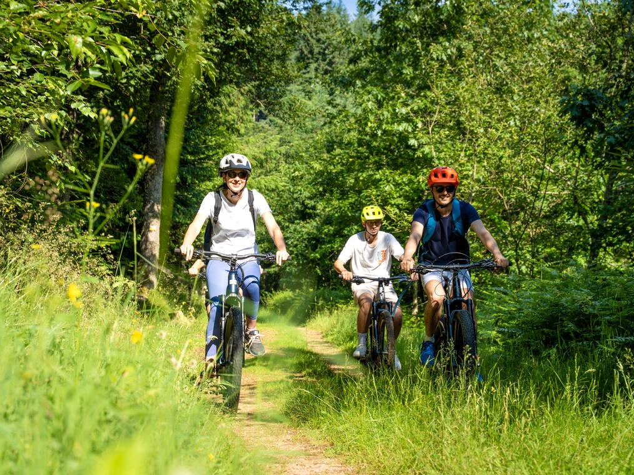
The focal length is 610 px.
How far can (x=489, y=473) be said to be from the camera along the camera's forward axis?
133 inches

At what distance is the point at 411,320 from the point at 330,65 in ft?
216

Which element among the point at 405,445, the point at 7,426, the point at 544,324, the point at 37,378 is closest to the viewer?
the point at 7,426

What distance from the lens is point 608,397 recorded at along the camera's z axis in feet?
14.5

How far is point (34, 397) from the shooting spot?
7.20 ft

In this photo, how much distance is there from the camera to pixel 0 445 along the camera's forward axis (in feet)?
6.34

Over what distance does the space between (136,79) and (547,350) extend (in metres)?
8.63

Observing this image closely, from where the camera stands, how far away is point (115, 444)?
6.99 feet

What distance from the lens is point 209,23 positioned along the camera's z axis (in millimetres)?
12691

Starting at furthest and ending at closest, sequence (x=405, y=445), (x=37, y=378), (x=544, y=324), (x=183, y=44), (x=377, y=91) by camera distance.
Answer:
(x=377, y=91) > (x=544, y=324) > (x=183, y=44) > (x=405, y=445) > (x=37, y=378)

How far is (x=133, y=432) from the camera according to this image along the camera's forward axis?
2.30 metres

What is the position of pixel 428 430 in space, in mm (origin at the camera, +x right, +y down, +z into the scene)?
(781, 1353, 4256)

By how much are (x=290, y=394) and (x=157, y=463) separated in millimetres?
4422

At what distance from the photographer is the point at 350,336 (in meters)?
12.3

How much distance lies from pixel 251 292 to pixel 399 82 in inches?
596

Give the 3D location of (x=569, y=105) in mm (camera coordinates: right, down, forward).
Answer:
(4299, -2240, 10329)

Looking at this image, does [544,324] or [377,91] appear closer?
[544,324]

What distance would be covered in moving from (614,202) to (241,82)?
1012cm

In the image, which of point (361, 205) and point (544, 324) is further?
point (361, 205)

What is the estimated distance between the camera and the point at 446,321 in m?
5.84

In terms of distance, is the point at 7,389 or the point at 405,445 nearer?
the point at 7,389

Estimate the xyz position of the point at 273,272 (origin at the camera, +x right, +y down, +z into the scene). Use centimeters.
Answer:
(-349, 286, 4902)

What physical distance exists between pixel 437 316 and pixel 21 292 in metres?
3.87
